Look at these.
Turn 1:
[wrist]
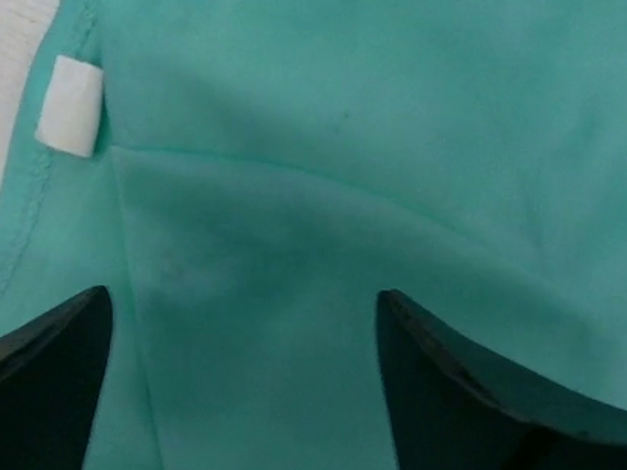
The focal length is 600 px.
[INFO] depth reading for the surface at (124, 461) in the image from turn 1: 0.192m
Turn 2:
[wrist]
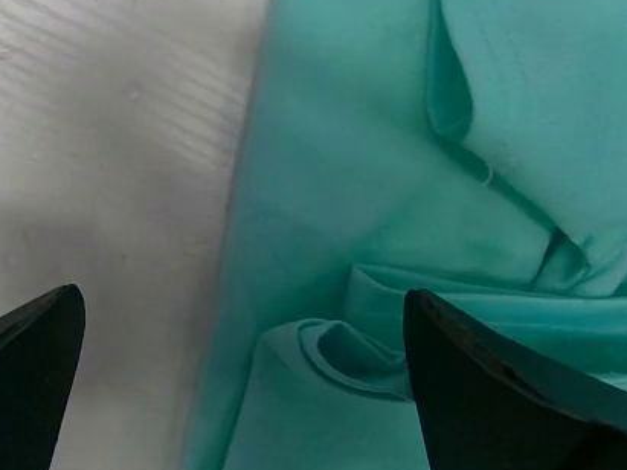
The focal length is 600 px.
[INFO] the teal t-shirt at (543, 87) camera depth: 0.175m
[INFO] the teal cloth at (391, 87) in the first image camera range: 0.183m
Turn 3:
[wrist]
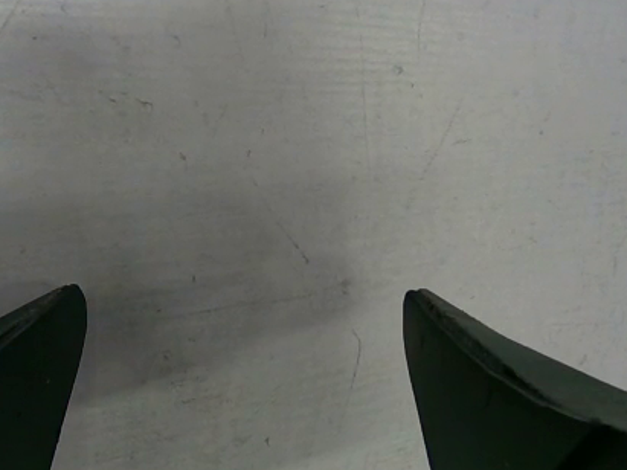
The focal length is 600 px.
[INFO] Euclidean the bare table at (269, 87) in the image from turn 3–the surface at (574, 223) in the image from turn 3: 0.127m
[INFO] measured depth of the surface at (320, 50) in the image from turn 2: 0.158m
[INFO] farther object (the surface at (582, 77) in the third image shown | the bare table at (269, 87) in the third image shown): The surface at (582, 77) in the third image shown
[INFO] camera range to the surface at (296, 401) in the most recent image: 0.187m
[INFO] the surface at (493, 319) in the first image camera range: 0.196m
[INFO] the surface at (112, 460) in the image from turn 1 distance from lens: 0.191m
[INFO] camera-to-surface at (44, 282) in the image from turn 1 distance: 0.181m
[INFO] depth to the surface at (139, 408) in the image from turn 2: 0.170m
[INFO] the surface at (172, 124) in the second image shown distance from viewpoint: 0.154m
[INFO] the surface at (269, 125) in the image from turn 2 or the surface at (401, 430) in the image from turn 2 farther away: The surface at (401, 430) in the image from turn 2
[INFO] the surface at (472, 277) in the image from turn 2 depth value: 0.185m
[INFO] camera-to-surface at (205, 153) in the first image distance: 0.179m
